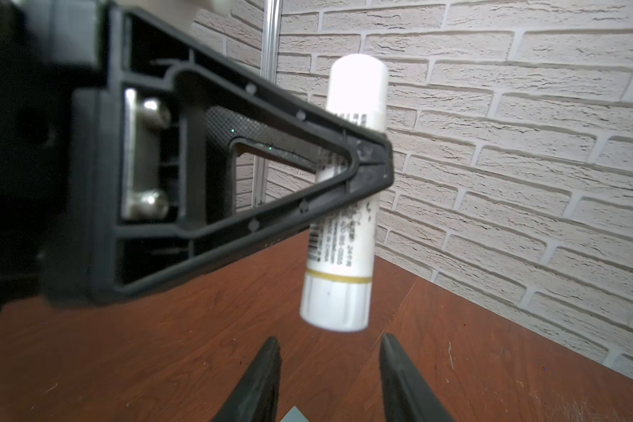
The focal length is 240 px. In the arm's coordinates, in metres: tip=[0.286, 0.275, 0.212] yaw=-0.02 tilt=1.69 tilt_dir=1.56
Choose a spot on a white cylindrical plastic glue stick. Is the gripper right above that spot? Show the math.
White cylindrical plastic glue stick: at (338, 283)
Where the gripper would land: (327, 347)
Offset right in the image ≈ -0.001 m
Offset up in the image ≈ -0.006 m (measured parallel to the ground, though from here the point appears above the landing spot)
Image right, in the arm's axes = (cos(yaw), sin(yaw)) = (cos(-0.02), sin(-0.02)) = (1.000, -0.020)
Image up, in the arm's axes = (-sin(yaw), cos(yaw)) = (0.020, 1.000)
Move = offset right × image right + offset up × image up = -0.001 × (1.000, -0.020) + (-0.006) × (0.020, 1.000) = (-0.001, -0.006) m
Goal = tip + move = (0.286, 0.275) + (-0.001, -0.006) = (0.285, 0.269) m
Length of the move = √((-0.001)² + (-0.006)²) = 0.006 m
Lined up (within 0.02 m)? 0.006 < 0.02, so yes
